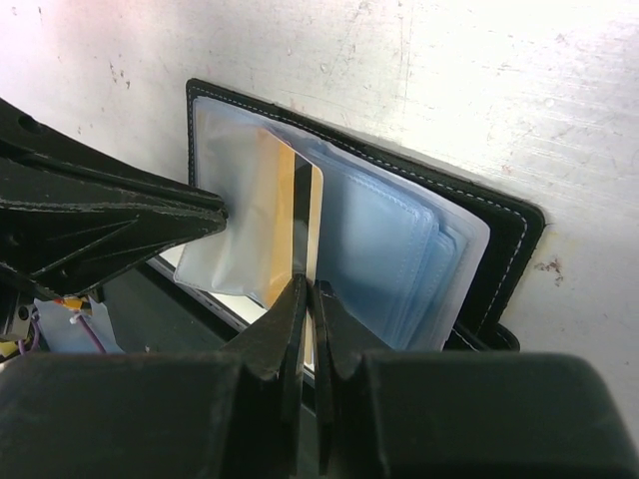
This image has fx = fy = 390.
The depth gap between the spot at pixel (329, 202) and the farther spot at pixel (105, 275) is 0.04 m.
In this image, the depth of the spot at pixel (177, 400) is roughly 0.03 m.
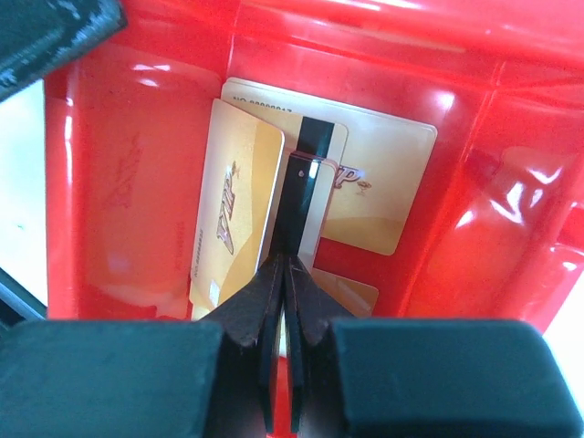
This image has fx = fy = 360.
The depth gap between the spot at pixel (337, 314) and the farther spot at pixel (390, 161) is 0.06 m.
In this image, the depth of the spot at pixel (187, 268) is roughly 0.17 m.
